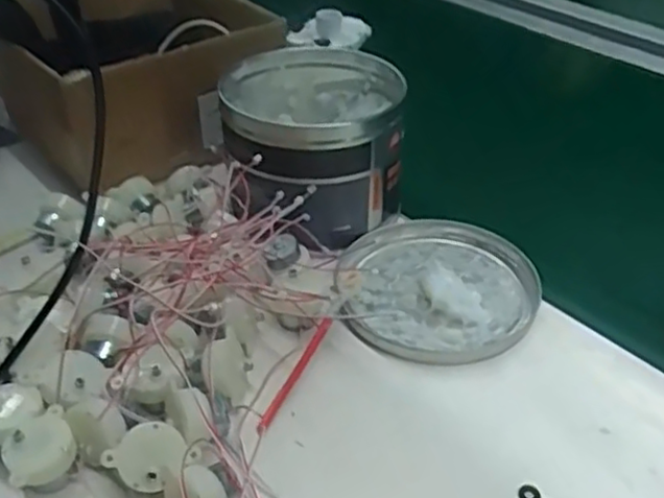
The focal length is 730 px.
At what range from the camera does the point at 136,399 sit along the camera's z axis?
383 millimetres

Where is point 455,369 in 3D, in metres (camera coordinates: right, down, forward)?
(0.072, 0.070, 0.426)

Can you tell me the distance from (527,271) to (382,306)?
0.337 feet

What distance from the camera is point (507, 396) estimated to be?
40.7 centimetres

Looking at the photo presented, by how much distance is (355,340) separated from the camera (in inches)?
17.28

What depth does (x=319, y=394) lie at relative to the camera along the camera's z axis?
411 mm

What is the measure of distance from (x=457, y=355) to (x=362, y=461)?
96 mm

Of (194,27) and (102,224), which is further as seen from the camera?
(194,27)

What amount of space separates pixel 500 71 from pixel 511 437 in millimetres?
1083

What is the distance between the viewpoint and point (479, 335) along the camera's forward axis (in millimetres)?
448

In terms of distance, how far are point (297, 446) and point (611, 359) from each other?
194mm

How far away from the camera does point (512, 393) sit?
0.409m

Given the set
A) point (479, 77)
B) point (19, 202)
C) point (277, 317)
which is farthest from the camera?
point (479, 77)

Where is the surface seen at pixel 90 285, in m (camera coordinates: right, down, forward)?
(-0.143, 0.022, 0.437)

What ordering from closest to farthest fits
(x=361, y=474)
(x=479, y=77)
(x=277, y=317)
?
(x=361, y=474) → (x=277, y=317) → (x=479, y=77)

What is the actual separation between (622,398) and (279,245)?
0.730 feet

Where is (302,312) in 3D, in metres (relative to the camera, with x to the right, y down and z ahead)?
(-0.017, 0.037, 0.425)

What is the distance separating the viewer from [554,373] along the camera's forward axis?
1.374 feet

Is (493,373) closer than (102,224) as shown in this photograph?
Yes

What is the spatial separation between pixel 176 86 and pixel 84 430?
28.4cm

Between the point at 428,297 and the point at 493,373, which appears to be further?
the point at 428,297

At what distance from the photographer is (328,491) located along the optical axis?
0.361 meters

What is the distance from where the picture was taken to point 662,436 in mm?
388
